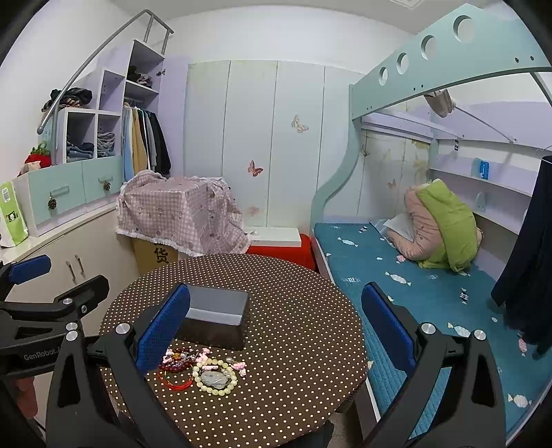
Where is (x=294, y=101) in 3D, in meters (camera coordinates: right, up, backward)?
(0.155, 0.996, -1.510)

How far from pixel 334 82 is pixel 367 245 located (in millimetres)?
1339

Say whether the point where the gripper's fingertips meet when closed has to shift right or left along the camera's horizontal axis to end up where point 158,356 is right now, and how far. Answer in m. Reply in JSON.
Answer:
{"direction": "left", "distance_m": 0.050}

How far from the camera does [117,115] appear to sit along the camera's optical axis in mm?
952

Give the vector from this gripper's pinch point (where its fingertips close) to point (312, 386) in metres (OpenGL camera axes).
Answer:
(0.054, -0.211, -0.124)

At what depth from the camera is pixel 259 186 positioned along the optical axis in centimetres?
174.5

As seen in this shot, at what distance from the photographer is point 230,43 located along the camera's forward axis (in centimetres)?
131.1

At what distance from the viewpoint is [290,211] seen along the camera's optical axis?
1.811 metres

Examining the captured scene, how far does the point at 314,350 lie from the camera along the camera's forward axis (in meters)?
0.325

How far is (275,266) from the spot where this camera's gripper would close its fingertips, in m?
0.487

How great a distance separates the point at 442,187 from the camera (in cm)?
109.9

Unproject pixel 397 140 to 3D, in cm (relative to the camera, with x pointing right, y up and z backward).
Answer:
(108.0, 74.4, -156.5)

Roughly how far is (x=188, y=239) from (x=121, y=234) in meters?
0.480

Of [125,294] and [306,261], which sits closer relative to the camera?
[125,294]

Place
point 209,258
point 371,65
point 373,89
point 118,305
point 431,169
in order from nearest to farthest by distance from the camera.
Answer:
point 118,305 → point 209,258 → point 373,89 → point 371,65 → point 431,169

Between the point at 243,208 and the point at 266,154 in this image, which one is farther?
the point at 243,208

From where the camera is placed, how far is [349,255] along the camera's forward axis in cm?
127.4

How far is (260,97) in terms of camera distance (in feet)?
4.924

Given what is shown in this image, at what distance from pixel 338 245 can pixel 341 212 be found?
465 mm

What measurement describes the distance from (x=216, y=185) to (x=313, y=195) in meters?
0.802

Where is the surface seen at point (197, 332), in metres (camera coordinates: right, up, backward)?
(-0.132, -0.183, -0.311)

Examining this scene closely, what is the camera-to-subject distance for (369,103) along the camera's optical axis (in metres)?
1.128

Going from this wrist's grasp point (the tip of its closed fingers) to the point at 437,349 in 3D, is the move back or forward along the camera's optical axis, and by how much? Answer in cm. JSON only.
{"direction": "back", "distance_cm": 8.1}

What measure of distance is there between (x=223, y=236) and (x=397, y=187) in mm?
1555

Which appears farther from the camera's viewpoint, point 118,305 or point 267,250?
point 267,250

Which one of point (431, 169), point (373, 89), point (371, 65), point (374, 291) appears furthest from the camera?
point (431, 169)

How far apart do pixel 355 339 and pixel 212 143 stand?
1.696 meters
